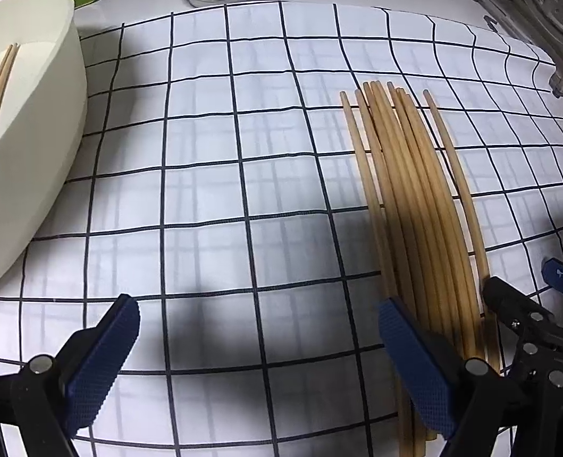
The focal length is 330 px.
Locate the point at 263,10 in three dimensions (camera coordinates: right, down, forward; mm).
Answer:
(-12, -181, 228)

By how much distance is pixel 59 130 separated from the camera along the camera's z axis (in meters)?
0.142

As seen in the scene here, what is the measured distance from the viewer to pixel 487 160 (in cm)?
20.8

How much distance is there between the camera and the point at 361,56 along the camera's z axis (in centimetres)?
23.7

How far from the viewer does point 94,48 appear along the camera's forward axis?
21.8 cm

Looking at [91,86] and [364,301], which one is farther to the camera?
[91,86]

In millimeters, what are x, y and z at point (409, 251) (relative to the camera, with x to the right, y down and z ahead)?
(71, 13, 172)

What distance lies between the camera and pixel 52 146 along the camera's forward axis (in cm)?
13.8

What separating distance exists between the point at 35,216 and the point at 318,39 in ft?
0.801

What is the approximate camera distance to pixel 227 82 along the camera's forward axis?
0.215m

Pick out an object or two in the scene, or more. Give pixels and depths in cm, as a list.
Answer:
- checked cloth (233, 172): 18.7 cm

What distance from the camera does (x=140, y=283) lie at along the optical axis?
157mm

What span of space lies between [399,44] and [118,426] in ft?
1.117

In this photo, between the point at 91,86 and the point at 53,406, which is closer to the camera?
the point at 53,406

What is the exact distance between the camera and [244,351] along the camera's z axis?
14.9 cm

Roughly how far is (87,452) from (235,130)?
0.209m

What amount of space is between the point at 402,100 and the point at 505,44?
6.69 inches
